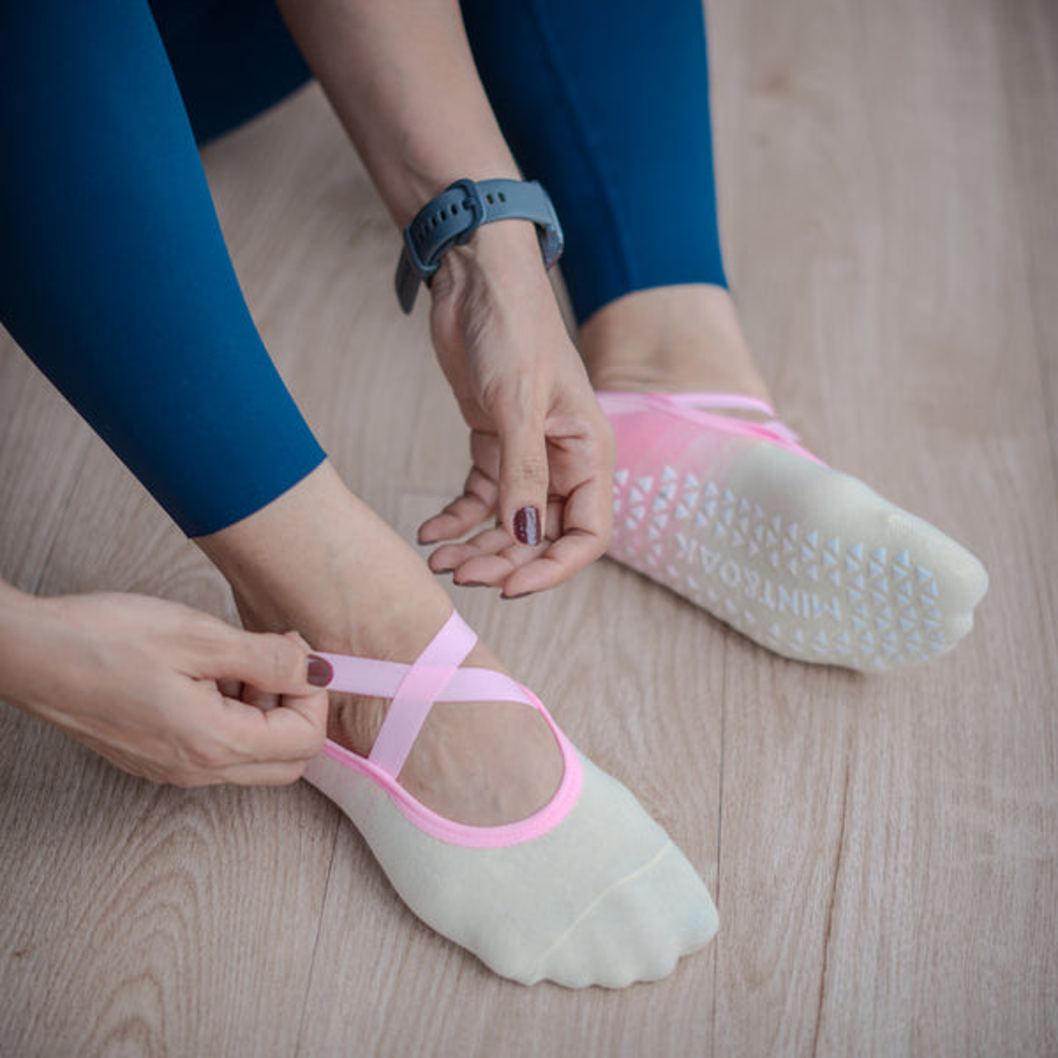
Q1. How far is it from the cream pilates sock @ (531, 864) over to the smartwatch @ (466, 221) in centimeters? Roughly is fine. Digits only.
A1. 25

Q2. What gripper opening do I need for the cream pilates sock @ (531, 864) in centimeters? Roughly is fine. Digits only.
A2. 9

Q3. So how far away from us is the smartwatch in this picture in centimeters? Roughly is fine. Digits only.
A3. 62

